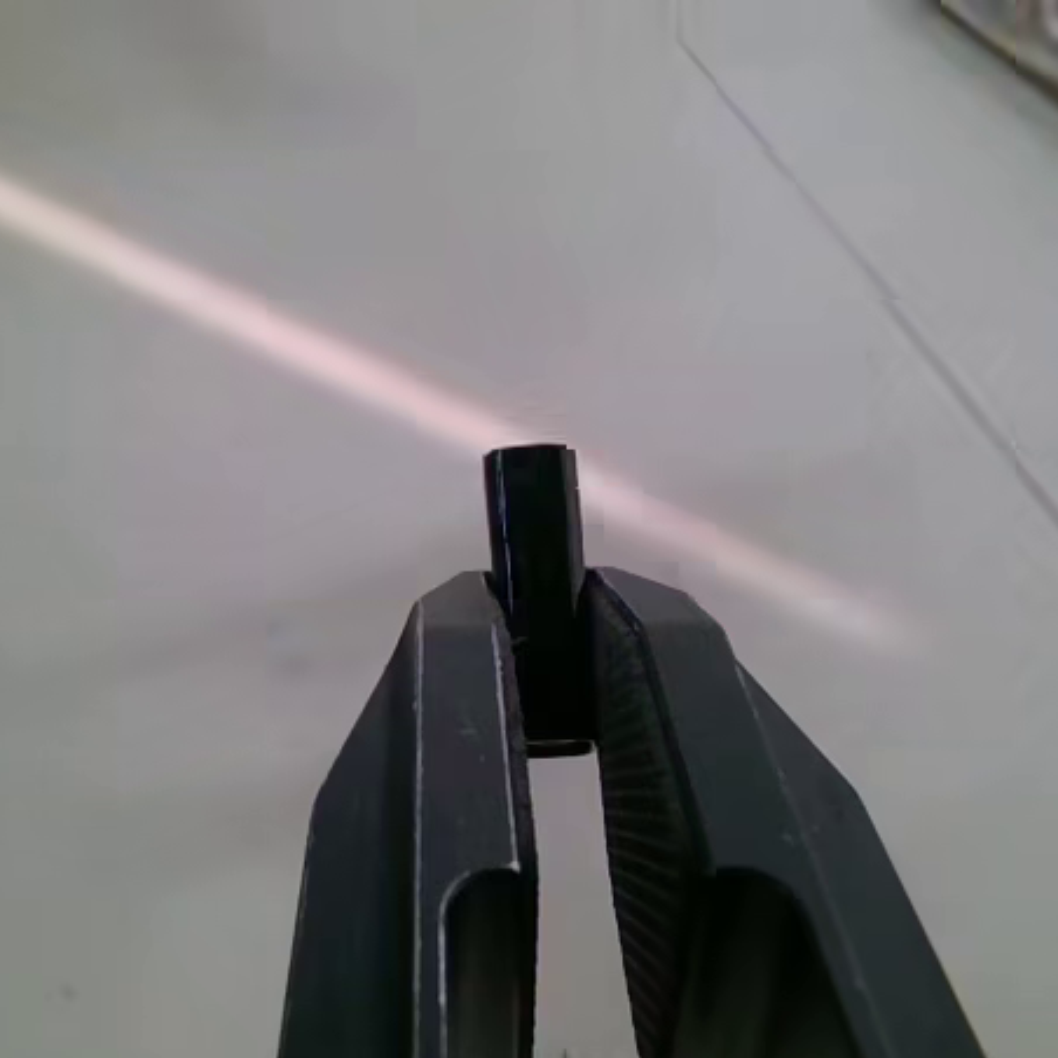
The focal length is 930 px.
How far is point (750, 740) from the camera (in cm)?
6.7
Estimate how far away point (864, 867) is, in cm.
6.2
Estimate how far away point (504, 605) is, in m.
0.098
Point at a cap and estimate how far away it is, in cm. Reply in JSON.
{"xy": [534, 548], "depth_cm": 9.9}
